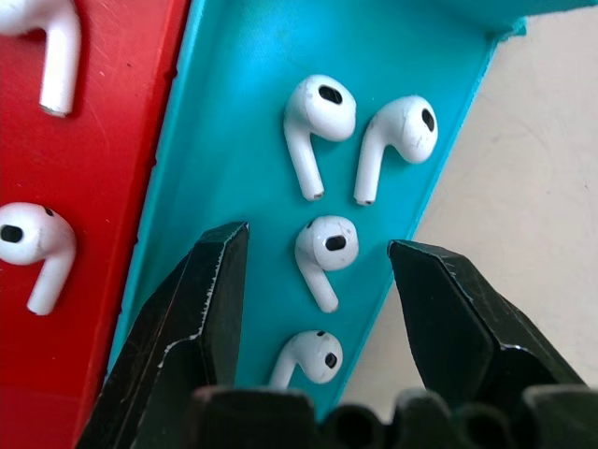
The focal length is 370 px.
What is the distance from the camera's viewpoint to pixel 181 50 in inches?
3.09

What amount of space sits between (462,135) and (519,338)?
6.3 centimetres

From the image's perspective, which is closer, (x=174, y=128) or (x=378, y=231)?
(x=174, y=128)

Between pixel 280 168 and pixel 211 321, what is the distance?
50 millimetres

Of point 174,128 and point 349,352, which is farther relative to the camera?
point 349,352

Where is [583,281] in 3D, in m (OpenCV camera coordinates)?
(0.103, 0.020, 0.129)

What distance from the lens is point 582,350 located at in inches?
5.42

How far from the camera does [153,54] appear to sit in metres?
0.083

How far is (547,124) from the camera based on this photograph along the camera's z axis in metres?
0.109

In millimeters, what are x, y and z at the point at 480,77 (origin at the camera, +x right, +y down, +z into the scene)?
(52, -41, 102)

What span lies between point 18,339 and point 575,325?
0.181m

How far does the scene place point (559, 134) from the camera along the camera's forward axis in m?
0.111

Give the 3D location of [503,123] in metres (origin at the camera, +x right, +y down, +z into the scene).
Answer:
(0.061, -0.029, 0.106)

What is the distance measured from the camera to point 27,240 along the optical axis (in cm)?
8.2

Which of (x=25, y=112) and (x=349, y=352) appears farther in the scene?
(x=349, y=352)

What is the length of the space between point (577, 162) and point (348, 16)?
8.6 centimetres

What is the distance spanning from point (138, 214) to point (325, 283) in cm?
5.4

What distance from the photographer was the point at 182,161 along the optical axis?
0.090 meters

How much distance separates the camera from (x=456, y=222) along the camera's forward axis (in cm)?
11.0

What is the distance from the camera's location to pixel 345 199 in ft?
0.344

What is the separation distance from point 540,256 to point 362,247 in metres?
0.064
